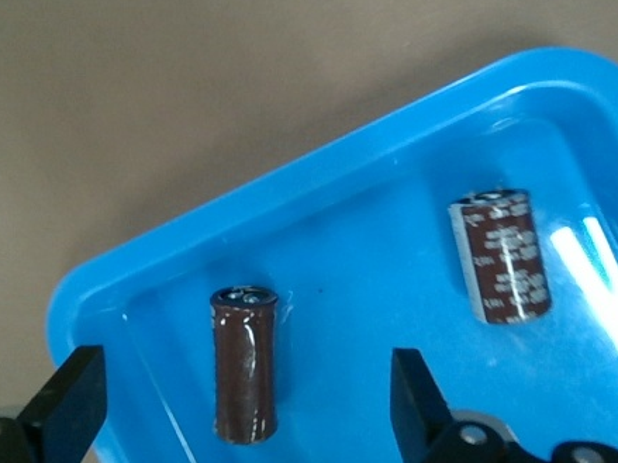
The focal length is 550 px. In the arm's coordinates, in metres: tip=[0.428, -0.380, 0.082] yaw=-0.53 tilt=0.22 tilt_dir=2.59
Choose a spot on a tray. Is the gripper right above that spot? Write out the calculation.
Tray: pixel (344, 230)
Going straight down, the gripper lands at: (299, 300)
Gap right in the picture: about 0.020 m
Gap up in the picture: about 0.033 m
Picture right, in the arm's axes = (cos(yaw), sin(yaw)) = (cos(-0.53), sin(-0.53)) = (0.863, -0.506)
Picture up, in the arm's axes = (-sin(yaw), cos(yaw)) = (0.506, 0.863)
Move = gap right * picture right + gap up * picture up = 0.020 * (0.863, -0.506) + 0.033 * (0.506, 0.863) = (0.034, 0.018) m
Target = tip + move = (0.428, -0.380) + (0.034, 0.018) = (0.462, -0.362) m
Length of the move = sqrt(0.034^2 + 0.018^2) = 0.038 m
Lined up (within 0.02 m)? 0.038 >= 0.02, so no
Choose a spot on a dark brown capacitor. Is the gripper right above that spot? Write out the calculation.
Dark brown capacitor: pixel (241, 310)
Going straight down, the gripper lands at: (299, 300)
Gap right in the picture: about -0.020 m
Gap up in the picture: about 0.004 m
Picture right, in the arm's axes = (cos(yaw), sin(yaw)) = (cos(-0.53), sin(-0.53)) = (0.863, -0.506)
Picture up, in the arm's axes = (-sin(yaw), cos(yaw)) = (0.506, 0.863)
Move = gap right * picture right + gap up * picture up = -0.020 * (0.863, -0.506) + 0.004 * (0.506, 0.863) = (-0.015, 0.014) m
Target = tip + move = (0.428, -0.380) + (-0.015, 0.014) = (0.413, -0.366) m
Length of the move = sqrt((-0.015)^2 + 0.014^2) = 0.021 m
Lined up (within 0.02 m)? 0.021 >= 0.02, so no
